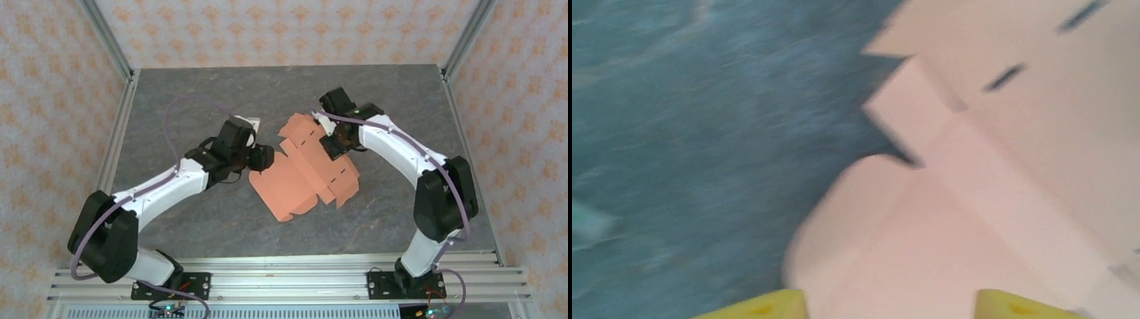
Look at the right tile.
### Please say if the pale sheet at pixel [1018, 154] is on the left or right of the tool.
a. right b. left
a

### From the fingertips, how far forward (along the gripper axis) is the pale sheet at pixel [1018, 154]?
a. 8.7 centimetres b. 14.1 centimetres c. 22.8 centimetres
b

